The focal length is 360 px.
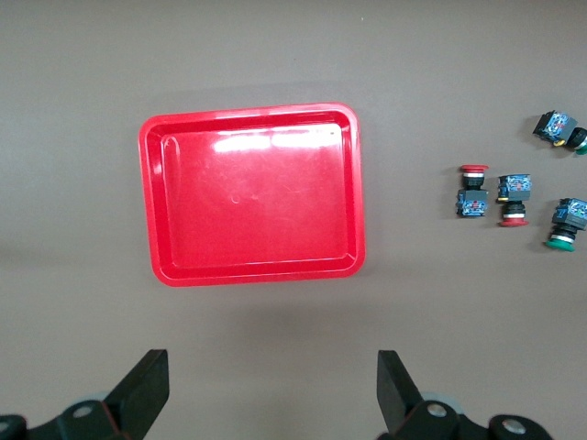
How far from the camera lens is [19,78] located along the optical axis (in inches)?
21.95

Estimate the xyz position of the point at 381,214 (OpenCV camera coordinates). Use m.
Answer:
(0.135, -0.016, 0.567)

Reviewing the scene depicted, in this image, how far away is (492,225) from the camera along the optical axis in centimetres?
56.5

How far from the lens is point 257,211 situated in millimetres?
570

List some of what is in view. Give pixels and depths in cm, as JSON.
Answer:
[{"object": "red tray", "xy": [251, 193], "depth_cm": 56.7}]

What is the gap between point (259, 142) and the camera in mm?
557

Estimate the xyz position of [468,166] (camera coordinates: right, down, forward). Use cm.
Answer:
(26.4, -8.8, 54.3)

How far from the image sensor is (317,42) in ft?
1.77

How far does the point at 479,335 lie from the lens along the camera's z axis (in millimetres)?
587

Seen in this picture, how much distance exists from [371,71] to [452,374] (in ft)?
1.69

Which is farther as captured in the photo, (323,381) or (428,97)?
(323,381)

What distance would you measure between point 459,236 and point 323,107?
0.30 m

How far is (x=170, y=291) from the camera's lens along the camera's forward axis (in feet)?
1.94

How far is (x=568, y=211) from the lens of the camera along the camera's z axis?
0.54 meters

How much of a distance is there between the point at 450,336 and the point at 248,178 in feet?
1.39

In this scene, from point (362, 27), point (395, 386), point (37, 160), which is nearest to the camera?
point (395, 386)

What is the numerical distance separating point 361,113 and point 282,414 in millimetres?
522

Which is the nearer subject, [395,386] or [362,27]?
[395,386]
